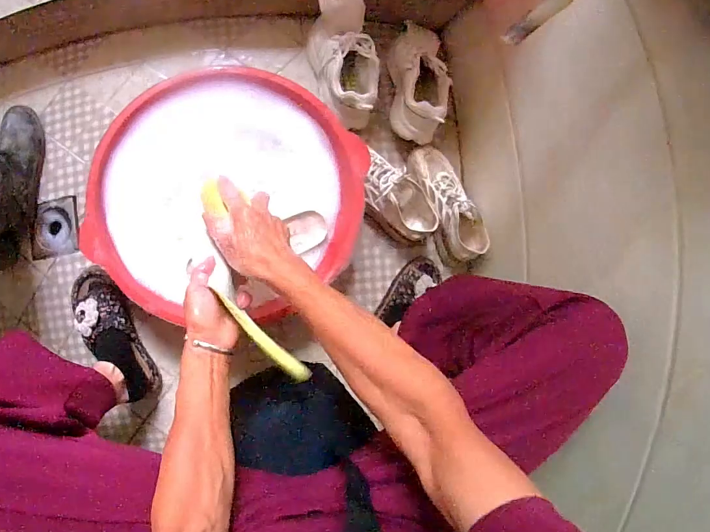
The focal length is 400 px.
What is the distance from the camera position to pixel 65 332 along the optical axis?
580 mm

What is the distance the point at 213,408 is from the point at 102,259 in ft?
0.99

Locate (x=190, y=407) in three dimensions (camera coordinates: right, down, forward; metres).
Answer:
(-0.157, 0.135, 0.342)

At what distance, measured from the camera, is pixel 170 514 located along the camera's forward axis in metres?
0.27

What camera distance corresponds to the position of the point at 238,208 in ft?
1.40

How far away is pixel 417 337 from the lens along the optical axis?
57.5 cm

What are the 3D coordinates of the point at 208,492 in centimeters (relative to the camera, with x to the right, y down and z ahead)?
(-12.7, 20.4, 29.9)

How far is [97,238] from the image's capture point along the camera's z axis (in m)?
0.49

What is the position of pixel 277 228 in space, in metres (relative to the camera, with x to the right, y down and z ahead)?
(-0.087, -0.043, 0.444)

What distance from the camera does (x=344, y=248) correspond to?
597 mm

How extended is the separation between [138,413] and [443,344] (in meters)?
0.57

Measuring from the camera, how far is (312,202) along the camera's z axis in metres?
0.62

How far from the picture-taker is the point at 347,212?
1.978 ft

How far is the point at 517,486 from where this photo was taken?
9.08 inches
